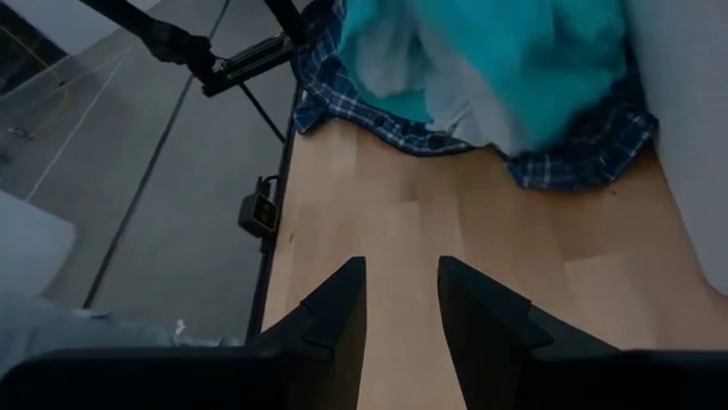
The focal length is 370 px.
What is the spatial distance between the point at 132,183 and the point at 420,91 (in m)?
2.581

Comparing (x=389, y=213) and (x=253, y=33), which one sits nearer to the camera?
(x=389, y=213)

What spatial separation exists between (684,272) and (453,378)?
20.3 centimetres

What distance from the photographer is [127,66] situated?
12.680 ft

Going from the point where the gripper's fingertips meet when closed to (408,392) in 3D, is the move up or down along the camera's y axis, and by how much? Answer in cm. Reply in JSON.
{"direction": "down", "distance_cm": 14.8}

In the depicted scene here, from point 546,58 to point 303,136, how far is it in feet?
1.270

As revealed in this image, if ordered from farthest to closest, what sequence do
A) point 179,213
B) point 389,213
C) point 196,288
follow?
point 179,213
point 196,288
point 389,213

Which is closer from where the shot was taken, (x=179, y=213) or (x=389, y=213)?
(x=389, y=213)

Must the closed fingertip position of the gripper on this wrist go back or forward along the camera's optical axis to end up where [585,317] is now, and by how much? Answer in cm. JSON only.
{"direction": "forward", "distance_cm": 19.2}

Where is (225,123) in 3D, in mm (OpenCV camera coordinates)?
(-898, -532, 2339)

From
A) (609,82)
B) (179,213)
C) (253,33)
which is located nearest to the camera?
(609,82)

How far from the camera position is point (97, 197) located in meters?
2.564

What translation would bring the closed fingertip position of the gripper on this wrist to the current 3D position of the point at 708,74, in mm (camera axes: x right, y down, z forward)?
(183, -94, 98)

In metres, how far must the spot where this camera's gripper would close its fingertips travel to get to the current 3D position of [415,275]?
0.287

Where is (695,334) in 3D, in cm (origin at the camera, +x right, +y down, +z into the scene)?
(23.9, 9.2, 26.5)

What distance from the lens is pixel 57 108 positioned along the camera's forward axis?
4071mm

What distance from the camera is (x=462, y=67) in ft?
1.246

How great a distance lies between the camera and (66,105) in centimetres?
401.4

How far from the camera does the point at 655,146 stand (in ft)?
1.088

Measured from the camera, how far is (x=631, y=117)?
0.331 metres

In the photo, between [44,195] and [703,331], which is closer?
[703,331]

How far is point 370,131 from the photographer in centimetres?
54.0

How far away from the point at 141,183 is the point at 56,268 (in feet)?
2.245

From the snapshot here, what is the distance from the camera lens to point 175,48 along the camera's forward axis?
0.768 m

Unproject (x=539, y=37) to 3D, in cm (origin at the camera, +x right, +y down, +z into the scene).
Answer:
(15.5, -15.3, 32.8)

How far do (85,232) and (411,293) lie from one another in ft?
8.964

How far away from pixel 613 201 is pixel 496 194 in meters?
0.107
